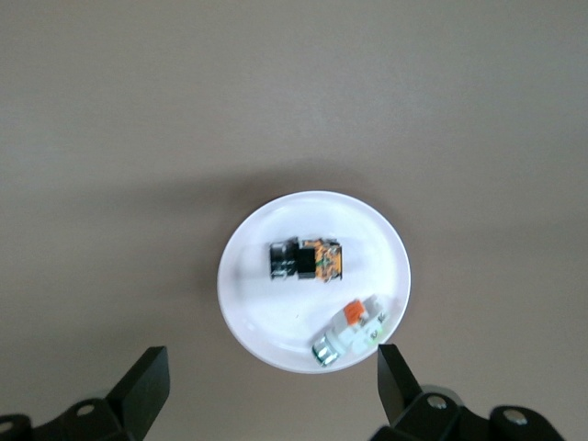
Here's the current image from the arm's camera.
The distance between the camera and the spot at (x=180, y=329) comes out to 36.6 centimetres.
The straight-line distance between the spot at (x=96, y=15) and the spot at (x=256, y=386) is 38.7 centimetres.
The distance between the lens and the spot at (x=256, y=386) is 38.2 centimetres.
